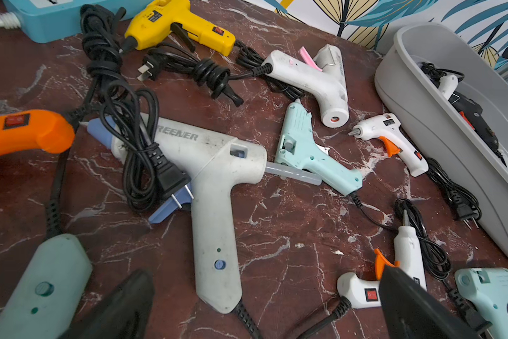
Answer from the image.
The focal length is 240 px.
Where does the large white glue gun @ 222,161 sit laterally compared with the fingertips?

left by 4.1 cm

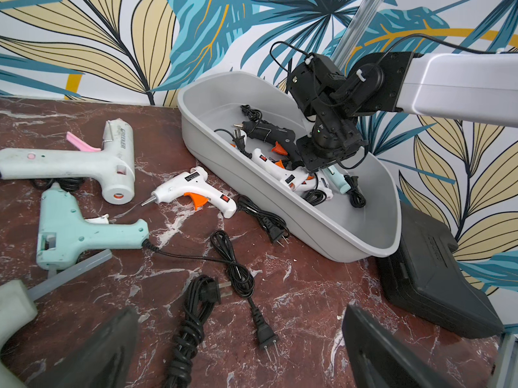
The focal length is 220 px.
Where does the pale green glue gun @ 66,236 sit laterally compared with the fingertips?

left by 19.6 cm

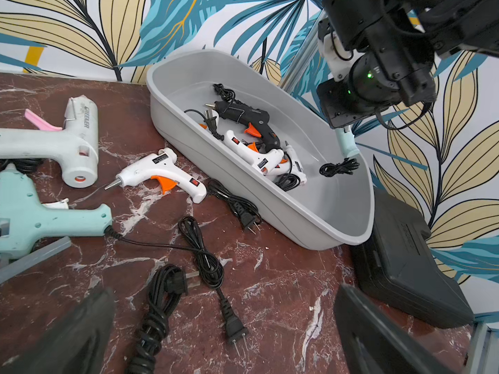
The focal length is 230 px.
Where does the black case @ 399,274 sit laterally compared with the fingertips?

right by 28.6 cm

